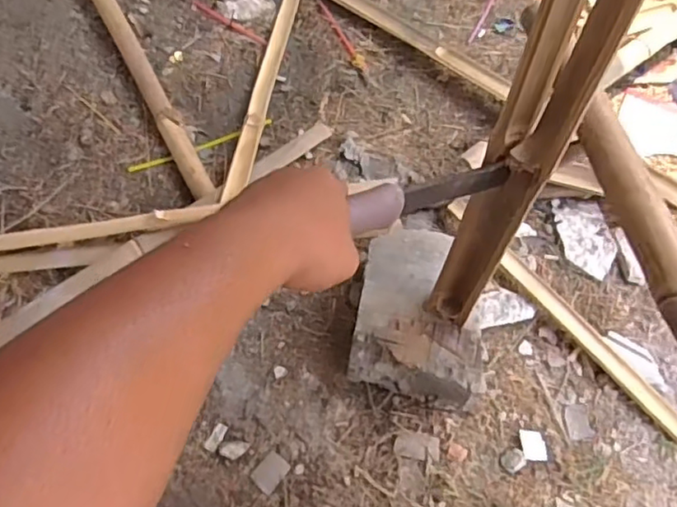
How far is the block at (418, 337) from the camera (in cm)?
79.6
